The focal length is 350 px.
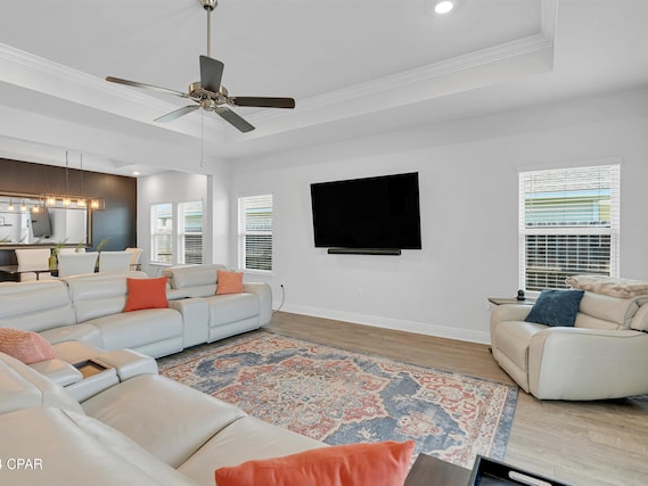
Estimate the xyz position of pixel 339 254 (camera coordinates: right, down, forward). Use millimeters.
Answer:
(244, 175, 5335)

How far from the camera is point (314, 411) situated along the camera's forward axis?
2.54 meters

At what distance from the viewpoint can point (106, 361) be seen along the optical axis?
2.11 meters

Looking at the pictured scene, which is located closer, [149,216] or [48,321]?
[48,321]

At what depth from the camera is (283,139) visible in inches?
204

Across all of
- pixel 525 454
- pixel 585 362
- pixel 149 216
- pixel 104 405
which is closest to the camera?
pixel 104 405

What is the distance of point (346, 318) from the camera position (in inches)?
206

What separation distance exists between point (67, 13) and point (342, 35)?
87.5 inches

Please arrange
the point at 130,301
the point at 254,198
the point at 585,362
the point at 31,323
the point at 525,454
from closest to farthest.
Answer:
1. the point at 525,454
2. the point at 585,362
3. the point at 31,323
4. the point at 130,301
5. the point at 254,198

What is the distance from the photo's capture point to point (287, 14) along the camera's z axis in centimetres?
279

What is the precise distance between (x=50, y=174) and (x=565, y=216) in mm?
8888

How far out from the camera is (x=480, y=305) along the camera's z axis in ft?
13.7

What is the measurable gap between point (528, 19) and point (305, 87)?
2.30 m

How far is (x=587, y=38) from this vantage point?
2545mm

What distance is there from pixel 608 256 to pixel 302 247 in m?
3.92

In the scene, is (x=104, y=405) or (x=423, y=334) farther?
(x=423, y=334)

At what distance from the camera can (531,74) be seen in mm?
3155

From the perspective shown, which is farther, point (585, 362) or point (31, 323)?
point (31, 323)

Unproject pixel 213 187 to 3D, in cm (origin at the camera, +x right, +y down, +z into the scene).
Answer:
(-202, -102, 640)

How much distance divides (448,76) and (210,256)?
485cm

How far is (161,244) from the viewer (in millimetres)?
8081

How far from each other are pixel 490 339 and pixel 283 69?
382cm

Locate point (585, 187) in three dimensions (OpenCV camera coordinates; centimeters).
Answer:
(275, -59, 366)
